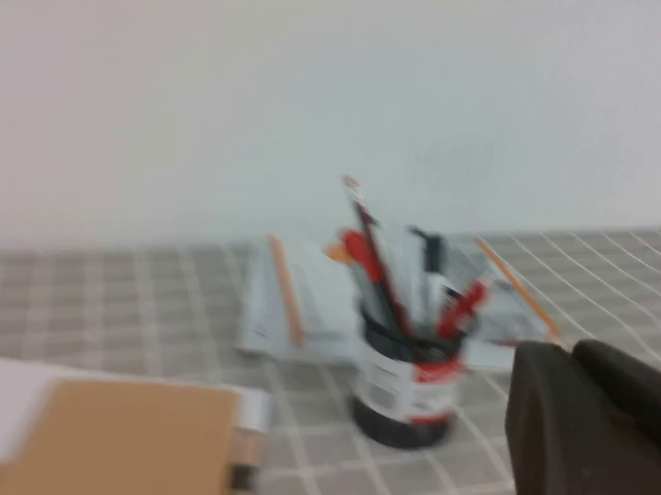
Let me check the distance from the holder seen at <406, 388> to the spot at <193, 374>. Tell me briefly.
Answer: Looks like 197 mm.
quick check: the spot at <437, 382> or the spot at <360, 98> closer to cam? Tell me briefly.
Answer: The spot at <437, 382>.
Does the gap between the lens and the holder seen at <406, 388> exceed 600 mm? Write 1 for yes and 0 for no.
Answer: 0
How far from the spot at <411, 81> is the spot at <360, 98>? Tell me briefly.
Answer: Looks like 61 mm.
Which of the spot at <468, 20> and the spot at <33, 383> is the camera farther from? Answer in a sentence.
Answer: The more distant is the spot at <468, 20>.
